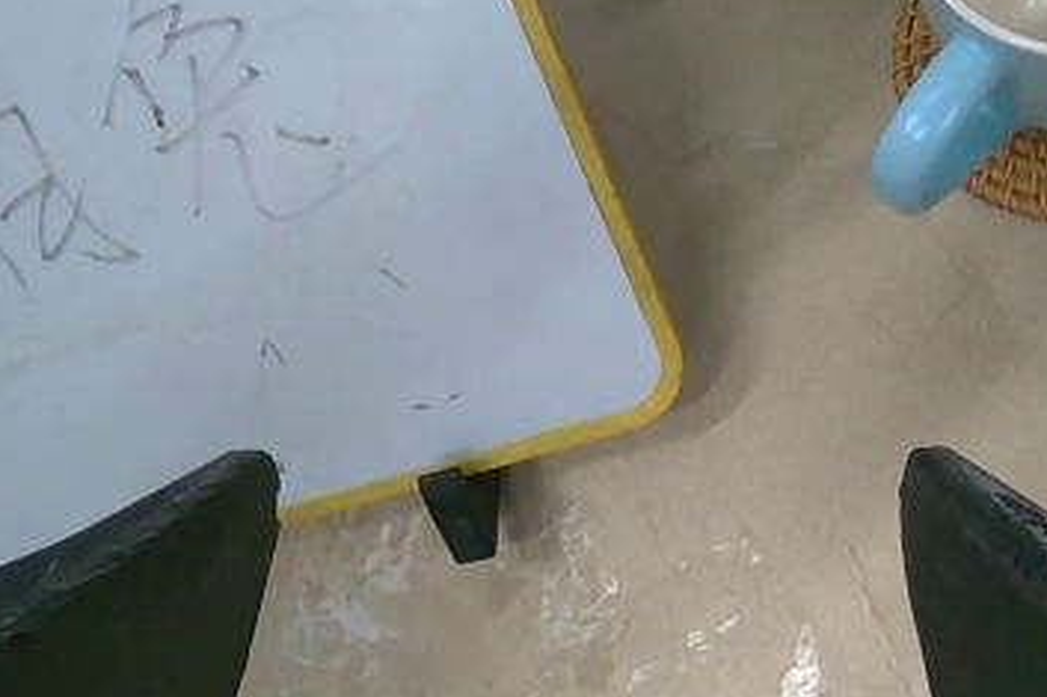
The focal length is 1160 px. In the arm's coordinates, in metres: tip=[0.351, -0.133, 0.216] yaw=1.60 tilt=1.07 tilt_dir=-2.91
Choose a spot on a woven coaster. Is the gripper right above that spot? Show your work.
Woven coaster: at (1045, 176)
Where the gripper would land: (847, 504)
Gap right in the image: about 0.061 m
Gap up in the image: about 0.089 m
Image right, in the arm's axes = (cos(yaw), sin(yaw)) = (cos(1.60), sin(1.60)) = (-0.029, 1.000)
Image up, in the arm's axes = (-sin(yaw), cos(yaw)) = (-1.000, -0.029)
Move = gap right * image right + gap up * image up = 0.061 * (-0.029, 1.000) + 0.089 * (-1.000, -0.029) = (-0.091, 0.058) m
Goal = tip + move = (0.351, -0.133) + (-0.091, 0.058) = (0.260, -0.075) m
Length of the move = sqrt((-0.091)^2 + 0.058^2) = 0.108 m
Lined up (within 0.02 m)? 0.108 >= 0.02, so no
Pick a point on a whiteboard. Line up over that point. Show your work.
Whiteboard: at (137, 140)
Where the gripper would land: (847, 504)
Gap right in the image: about -0.171 m
Gap up in the image: about 0.095 m
Image right, in the arm's axes = (cos(yaw), sin(yaw)) = (cos(1.60), sin(1.60)) = (-0.029, 1.000)
Image up, in the arm's axes = (-sin(yaw), cos(yaw)) = (-1.000, -0.029)
Move = gap right * image right + gap up * image up = -0.171 * (-0.029, 1.000) + 0.095 * (-1.000, -0.029) = (-0.090, -0.174) m
Goal = tip + move = (0.351, -0.133) + (-0.090, -0.174) = (0.261, -0.307) m
Length of the move = sqrt((-0.090)^2 + (-0.174)^2) = 0.196 m
Lined up already (within 0.02 m)? 0.196 >= 0.02, so no
